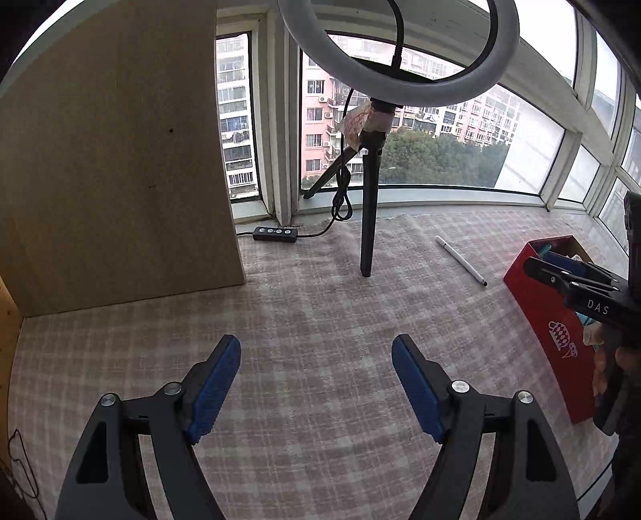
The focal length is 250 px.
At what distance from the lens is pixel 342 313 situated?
11.53 inches

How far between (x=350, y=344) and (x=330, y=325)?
33 mm

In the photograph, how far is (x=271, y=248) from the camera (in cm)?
36.3

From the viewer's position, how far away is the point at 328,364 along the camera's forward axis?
25.0 cm

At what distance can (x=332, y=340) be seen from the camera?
0.269m

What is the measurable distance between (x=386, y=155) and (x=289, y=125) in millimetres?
212

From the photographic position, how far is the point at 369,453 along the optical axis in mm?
185

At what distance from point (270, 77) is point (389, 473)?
451mm

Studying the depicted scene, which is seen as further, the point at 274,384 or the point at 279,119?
the point at 279,119

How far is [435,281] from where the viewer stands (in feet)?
1.087

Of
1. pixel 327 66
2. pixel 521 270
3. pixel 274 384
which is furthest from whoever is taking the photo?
pixel 521 270

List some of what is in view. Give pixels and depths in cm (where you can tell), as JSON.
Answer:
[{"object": "black tripod", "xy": [369, 224], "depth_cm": 30.4}, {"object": "tall wooden board", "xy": [116, 160]}, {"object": "checked cloth", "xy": [321, 340], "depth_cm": 26.8}, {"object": "small black inline controller", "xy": [275, 233], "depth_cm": 36.6}, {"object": "ring light", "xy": [397, 48]}]

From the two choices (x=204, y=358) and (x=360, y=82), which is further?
(x=204, y=358)

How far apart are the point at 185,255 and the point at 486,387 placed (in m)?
0.401

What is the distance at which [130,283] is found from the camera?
0.267m

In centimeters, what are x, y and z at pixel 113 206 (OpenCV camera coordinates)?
(-23.5, -7.5, 20.5)

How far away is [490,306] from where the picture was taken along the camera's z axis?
301 millimetres

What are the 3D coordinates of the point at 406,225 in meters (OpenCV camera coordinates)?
(0.159, -0.081, 0.409)
